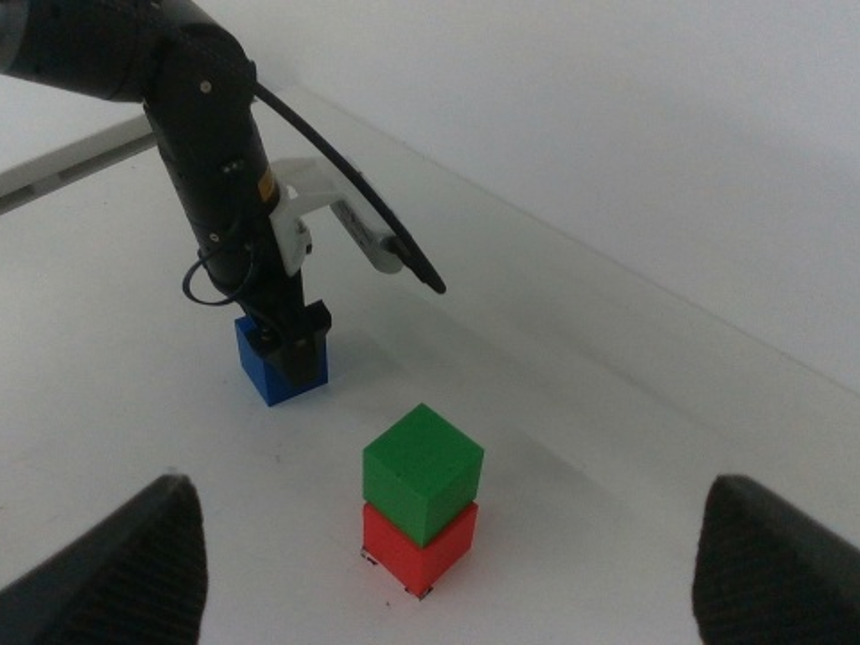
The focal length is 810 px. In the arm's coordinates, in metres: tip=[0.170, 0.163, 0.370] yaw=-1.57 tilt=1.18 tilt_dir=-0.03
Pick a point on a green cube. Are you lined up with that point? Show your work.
Green cube: at (421, 468)
Going straight down, the gripper lands: below the picture
Error right in the picture ≈ 0.017 m
Error up in the picture ≈ 0.207 m
Picture right, in the arm's axes = (cos(yaw), sin(yaw)) = (cos(-1.57), sin(-1.57)) = (0.001, -1.000)
Picture up, in the arm's axes = (-sin(yaw), cos(yaw)) = (1.000, 0.001)
Move = error right · picture right + error up · picture up = 0.017 · (0.001, -1.000) + 0.207 · (1.000, 0.001) = (0.207, -0.017) m
New position = tip + move = (0.170, 0.163) + (0.207, -0.017) = (0.377, 0.146) m
Distance to move = √(0.207² + (-0.017)²) = 0.208 m
Lined up (within 0.02 m)? 0.208 ≥ 0.02, so no
